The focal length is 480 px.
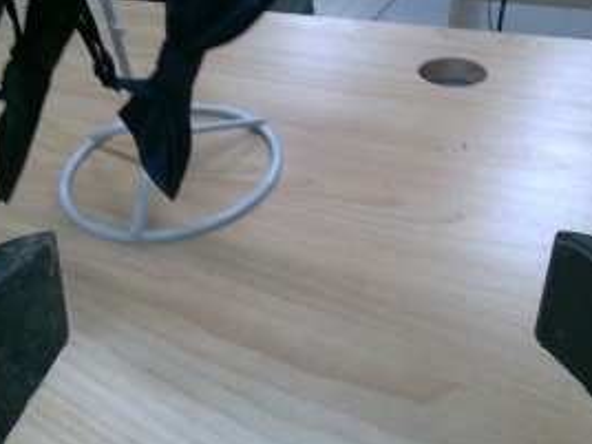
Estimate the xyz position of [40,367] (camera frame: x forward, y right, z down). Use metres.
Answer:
(0.082, -0.045, 0.026)

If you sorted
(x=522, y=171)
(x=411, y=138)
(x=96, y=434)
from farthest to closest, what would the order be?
(x=411, y=138)
(x=522, y=171)
(x=96, y=434)

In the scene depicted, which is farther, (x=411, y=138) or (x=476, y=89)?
(x=476, y=89)

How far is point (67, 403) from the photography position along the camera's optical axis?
185 millimetres

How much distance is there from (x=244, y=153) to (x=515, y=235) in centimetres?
16.1

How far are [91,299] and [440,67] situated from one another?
1.014ft

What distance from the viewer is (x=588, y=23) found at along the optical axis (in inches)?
68.30

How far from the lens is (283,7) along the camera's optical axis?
1842mm

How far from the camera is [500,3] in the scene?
1.324m

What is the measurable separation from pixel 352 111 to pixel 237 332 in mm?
190

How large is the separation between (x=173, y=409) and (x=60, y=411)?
4.5cm

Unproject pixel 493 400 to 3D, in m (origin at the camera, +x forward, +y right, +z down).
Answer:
(0.181, 0.072, 0.066)

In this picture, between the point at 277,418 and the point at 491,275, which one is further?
the point at 491,275

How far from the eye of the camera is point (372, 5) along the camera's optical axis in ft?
7.455

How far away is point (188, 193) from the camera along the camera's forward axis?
0.277 metres

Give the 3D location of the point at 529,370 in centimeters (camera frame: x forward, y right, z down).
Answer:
(19.0, 8.9, 5.7)

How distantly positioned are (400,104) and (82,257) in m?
0.230

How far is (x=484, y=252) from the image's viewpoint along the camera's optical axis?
9.22 inches

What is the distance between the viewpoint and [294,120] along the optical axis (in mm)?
330

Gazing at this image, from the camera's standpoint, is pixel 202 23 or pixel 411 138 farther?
pixel 411 138

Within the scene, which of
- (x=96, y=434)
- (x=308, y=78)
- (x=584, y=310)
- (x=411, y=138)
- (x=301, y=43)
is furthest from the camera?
(x=301, y=43)

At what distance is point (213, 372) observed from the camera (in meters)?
0.193

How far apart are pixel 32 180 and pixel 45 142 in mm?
44
